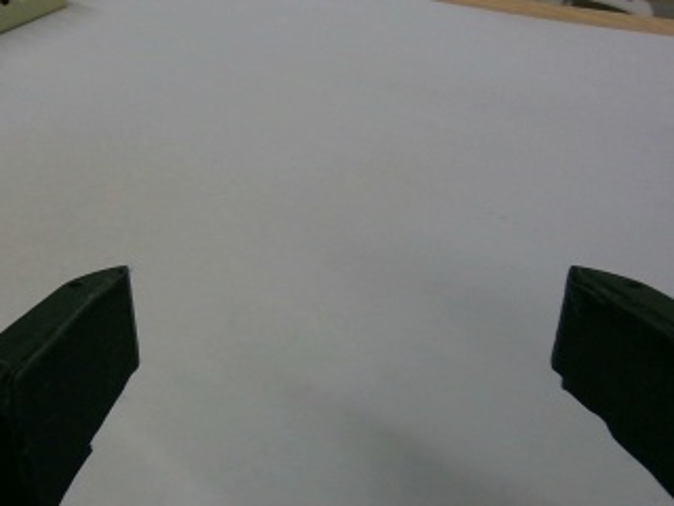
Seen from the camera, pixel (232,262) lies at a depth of 19.2 cm.
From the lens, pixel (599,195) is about 21.8 cm away.
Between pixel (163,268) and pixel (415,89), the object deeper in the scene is pixel (415,89).
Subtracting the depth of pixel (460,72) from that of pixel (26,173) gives -6.6 cm.
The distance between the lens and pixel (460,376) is 15.7 cm.
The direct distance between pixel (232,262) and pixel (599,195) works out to 16.9 cm.
